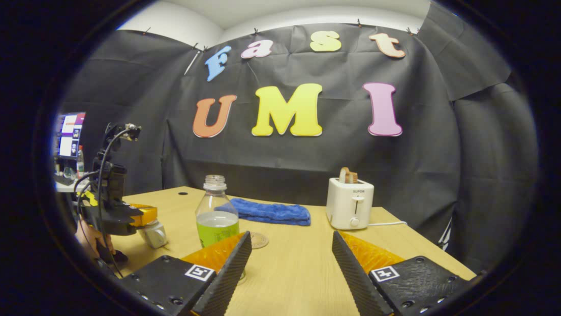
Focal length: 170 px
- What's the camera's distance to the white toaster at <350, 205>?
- 423 mm
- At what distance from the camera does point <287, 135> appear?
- 762 mm
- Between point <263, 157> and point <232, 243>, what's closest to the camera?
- Point <232, 243>
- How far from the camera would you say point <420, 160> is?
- 515 mm
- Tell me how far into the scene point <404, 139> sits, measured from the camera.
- 551 mm
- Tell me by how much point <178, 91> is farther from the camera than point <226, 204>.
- 931 mm
